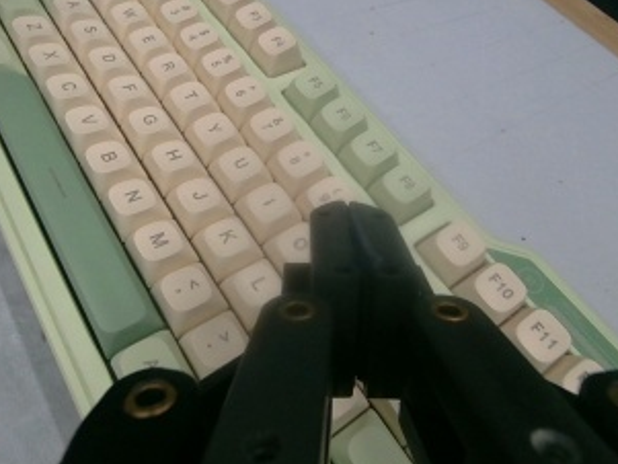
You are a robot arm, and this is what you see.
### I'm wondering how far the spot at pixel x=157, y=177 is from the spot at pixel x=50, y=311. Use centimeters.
5.4

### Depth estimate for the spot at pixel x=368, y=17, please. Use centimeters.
28.4

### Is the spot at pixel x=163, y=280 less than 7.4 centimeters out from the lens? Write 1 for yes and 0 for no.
0

